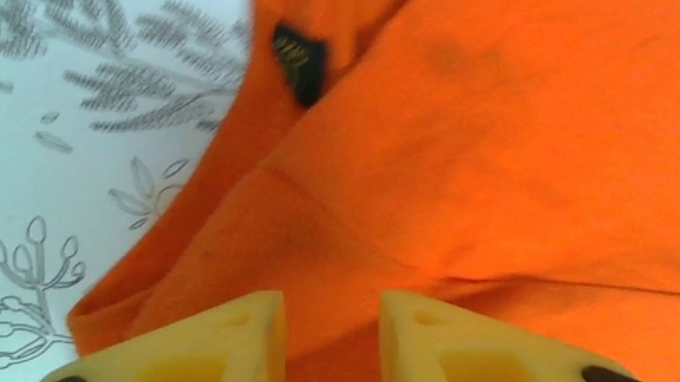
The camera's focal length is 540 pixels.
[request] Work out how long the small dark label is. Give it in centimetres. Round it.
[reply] 2 cm
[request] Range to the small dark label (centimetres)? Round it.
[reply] 13 cm
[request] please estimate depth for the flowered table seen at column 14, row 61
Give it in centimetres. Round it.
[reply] 13 cm
